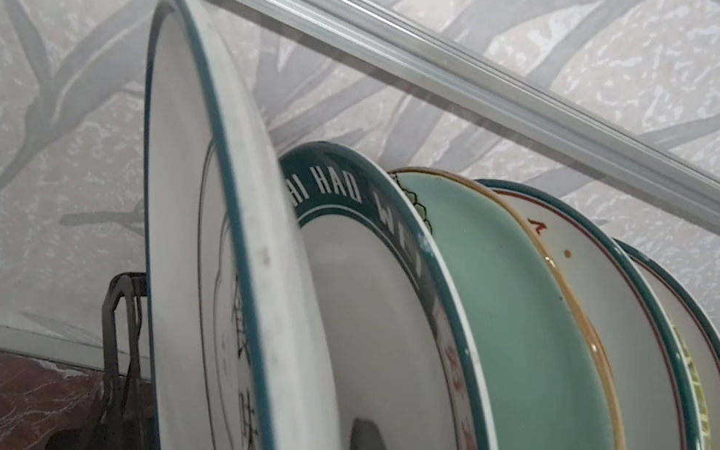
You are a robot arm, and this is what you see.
Question: Looking at this photo, is point (702, 39) or point (78, 371) farther from where the picture was taken?
Answer: point (78, 371)

Question: Could you estimate how far point (115, 250) is from the camera?
Answer: 44.1 centimetres

Question: I want to know how far point (680, 386) is from point (573, 378).
Answer: 5.7 centimetres

Question: Determine whether point (680, 386) is positioned at a distance of less than 30 centimetres from the camera. Answer yes or no.
Answer: yes

Question: Q: distance between point (611, 397) and point (641, 11)?
Answer: 31.1 centimetres

